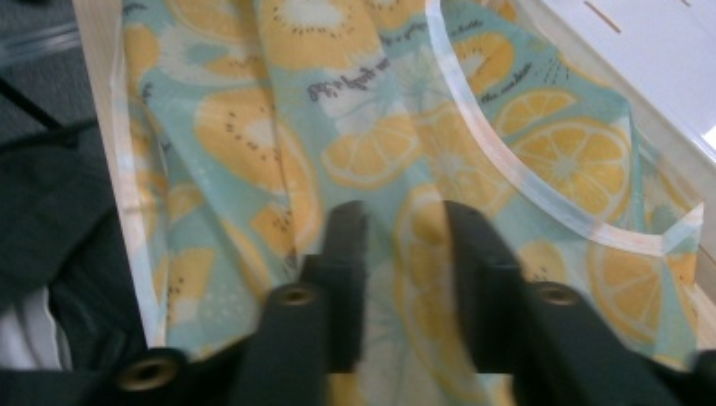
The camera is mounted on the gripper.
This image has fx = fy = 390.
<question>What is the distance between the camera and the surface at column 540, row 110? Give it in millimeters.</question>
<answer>It's 164 mm away.</answer>
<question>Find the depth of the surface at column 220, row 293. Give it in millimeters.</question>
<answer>The camera is 97 mm from the surface at column 220, row 293.</answer>
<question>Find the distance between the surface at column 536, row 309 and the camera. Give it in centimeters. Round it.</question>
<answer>Estimated at 6 cm.</answer>
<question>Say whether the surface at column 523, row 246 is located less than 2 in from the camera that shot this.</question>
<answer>No</answer>
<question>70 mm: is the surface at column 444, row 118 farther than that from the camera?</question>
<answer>Yes</answer>
